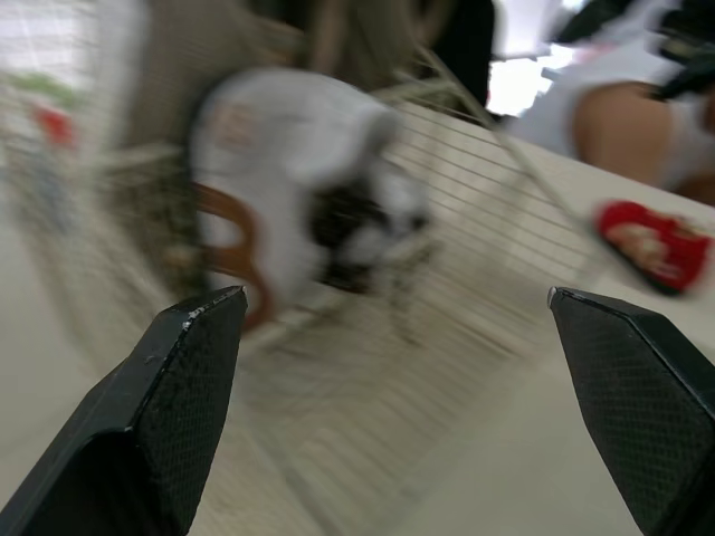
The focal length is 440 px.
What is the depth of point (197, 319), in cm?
7.3
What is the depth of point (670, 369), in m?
0.063
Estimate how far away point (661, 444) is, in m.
0.064
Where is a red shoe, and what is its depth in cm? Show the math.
Location: (656, 242)
Edges: (603, 210), (700, 274)
Size in the image = sqrt((700 - 603)^2 + (274 - 210)^2) = 116 px
True size ≈ 12.4 cm
Depth = focal length * true size / size in the image = 440 * 12.4 / 116 = 47.0 cm
